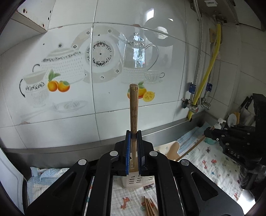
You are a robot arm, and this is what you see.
(1) Estimate, in the real 3D scene, the distance from the point at x=92, y=127 to the cream utensil holder located at x=138, y=180. In cm, please.
Solution: 21.4
(2) Does the cream utensil holder located at x=138, y=180 lie beyond 11 cm of the camera?
Solution: yep
(3) How far from the camera would you say the point at x=101, y=29 is? In cm, please.
Solution: 19.0
